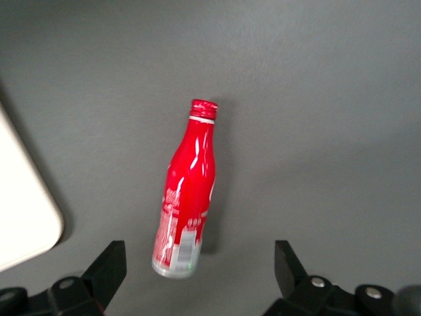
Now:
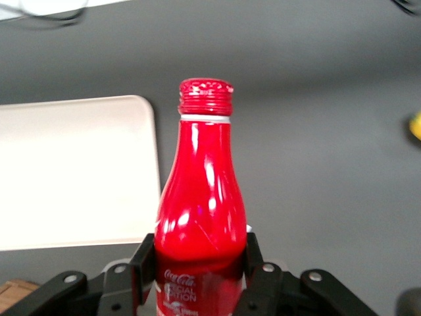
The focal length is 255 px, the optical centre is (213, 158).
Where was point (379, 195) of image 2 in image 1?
[357, 42]
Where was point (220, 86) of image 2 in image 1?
moved
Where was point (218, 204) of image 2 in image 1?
moved
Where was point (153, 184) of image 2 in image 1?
[9, 162]
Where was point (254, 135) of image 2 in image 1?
[122, 27]
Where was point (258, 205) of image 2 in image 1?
[174, 134]
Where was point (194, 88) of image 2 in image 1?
moved
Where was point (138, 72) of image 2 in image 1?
out of view
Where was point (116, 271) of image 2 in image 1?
on the gripper
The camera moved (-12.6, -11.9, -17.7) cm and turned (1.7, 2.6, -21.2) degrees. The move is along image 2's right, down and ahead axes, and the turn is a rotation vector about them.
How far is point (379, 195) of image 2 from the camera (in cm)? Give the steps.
Same point in image 1: (357, 42)
Lens distortion: small
With the camera's turn undone = (357, 42) rotated by (-1.7, -2.6, 21.2) degrees = (370, 109)
Disparity in y = 109 − 195 = -86 px
Pixels from centre = 109 − 158 = -49 px
Depth = (focal length × move down − pixels from centre × move ahead) ÷ disparity = (255 × (-11.9) − (-49) × (-17.7)) ÷ (-86) = (-3034.5 − 867.3) ÷ (-86) = -3901.8 ÷ (-86) = 45.4 cm
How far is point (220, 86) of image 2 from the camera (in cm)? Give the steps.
Same point in image 1: it moved, so can't triangulate
Depth ≈ 12.3 cm
